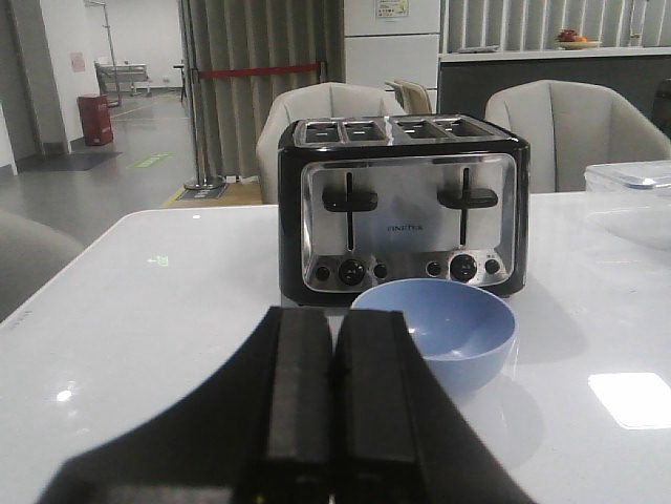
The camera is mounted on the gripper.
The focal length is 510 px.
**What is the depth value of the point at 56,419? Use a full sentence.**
The point at 56,419 is at a depth of 40.1 centimetres.

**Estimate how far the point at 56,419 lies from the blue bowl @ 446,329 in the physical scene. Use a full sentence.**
The real-world distance between the blue bowl @ 446,329 and the point at 56,419 is approximately 32.9 centimetres.

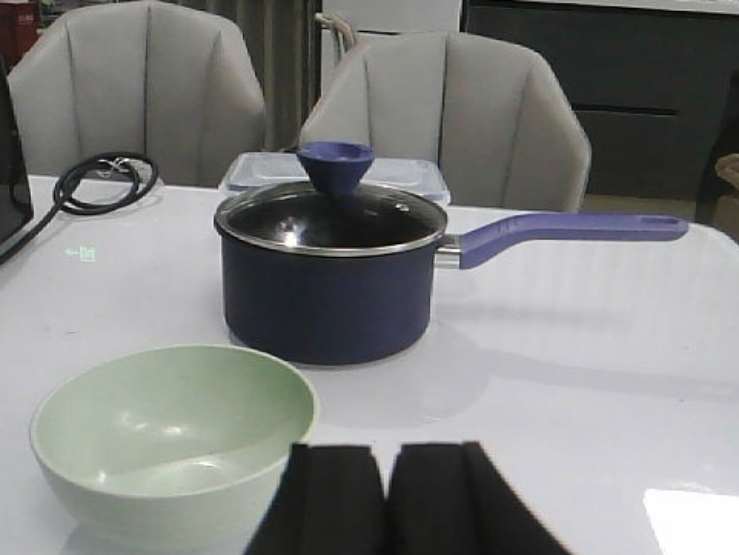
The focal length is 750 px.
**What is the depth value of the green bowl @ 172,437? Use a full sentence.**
The green bowl @ 172,437 is at a depth of 44.2 centimetres.

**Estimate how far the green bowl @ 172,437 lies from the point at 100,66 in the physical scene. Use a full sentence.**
The real-world distance between the point at 100,66 and the green bowl @ 172,437 is approximately 126.7 centimetres.

